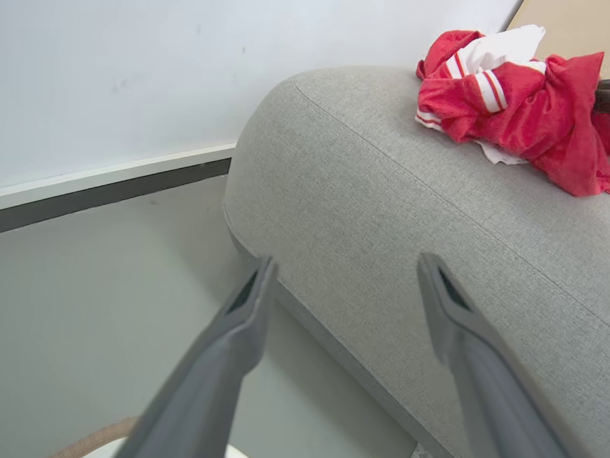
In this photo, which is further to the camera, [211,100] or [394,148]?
[211,100]

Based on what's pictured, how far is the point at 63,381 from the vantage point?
40.7 cm

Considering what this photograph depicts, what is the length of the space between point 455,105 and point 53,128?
50.3 cm

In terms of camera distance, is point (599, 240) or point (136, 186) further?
point (136, 186)

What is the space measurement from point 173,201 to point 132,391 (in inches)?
13.93

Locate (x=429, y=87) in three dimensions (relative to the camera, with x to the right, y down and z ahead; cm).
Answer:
(12.4, -14.1, 33.6)

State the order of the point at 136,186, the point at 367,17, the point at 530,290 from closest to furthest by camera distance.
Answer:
the point at 530,290
the point at 136,186
the point at 367,17

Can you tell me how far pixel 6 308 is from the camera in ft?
1.462

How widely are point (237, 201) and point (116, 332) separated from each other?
23.0cm

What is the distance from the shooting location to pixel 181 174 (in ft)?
2.257

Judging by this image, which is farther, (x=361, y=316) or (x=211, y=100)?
(x=211, y=100)

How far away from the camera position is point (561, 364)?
26.7cm

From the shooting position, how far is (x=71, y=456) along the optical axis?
0.245m

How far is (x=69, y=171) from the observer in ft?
1.763

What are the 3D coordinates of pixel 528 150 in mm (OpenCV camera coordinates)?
(229, -81, 333)

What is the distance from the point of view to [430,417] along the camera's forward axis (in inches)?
14.38

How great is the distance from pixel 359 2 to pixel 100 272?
700 millimetres

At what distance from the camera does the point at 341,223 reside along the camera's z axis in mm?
366

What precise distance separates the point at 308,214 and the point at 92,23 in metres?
0.349

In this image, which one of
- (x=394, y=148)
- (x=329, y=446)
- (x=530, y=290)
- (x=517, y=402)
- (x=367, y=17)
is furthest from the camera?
(x=367, y=17)

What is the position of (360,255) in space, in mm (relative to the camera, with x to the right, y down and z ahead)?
(59, 28, 360)

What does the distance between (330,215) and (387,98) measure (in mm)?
153

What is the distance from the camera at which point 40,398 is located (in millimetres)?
388
